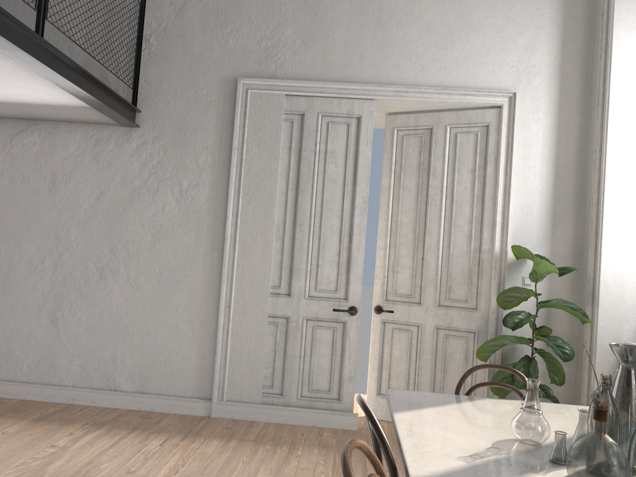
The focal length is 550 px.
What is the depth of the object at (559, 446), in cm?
175.3
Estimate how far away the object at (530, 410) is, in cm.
194.6
